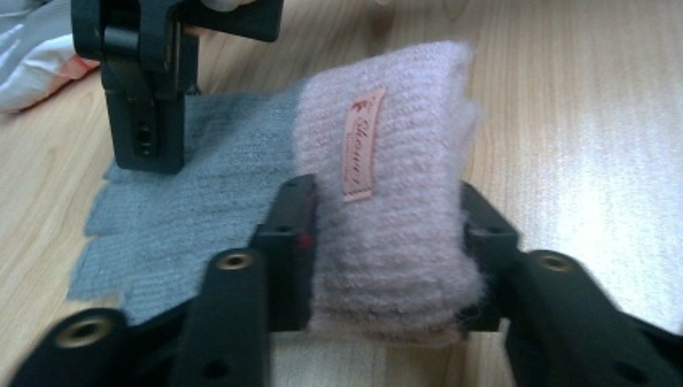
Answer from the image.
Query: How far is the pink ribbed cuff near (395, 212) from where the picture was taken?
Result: The depth is 8.1 centimetres.
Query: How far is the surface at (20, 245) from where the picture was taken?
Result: The depth is 17.9 centimetres.
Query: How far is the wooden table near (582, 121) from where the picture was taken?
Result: The depth is 11.9 centimetres.
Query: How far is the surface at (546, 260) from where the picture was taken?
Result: The depth is 7.1 centimetres.
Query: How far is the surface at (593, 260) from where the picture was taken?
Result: The depth is 10.0 centimetres.
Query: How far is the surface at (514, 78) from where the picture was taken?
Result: The depth is 13.5 centimetres.
